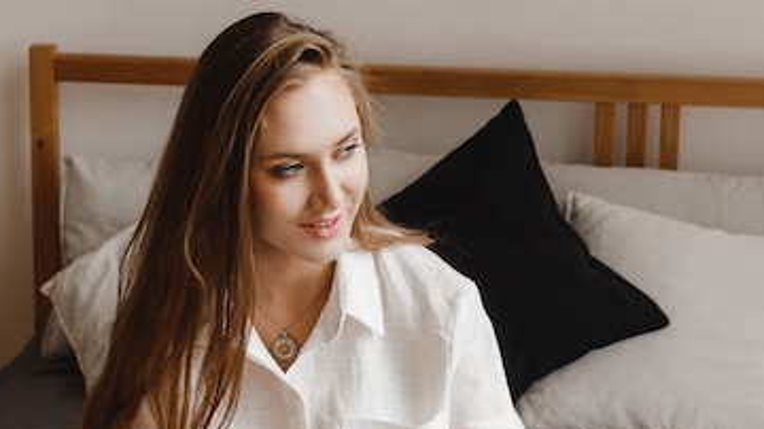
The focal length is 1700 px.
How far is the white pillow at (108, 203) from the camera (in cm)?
266.8
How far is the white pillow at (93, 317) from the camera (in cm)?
243.0
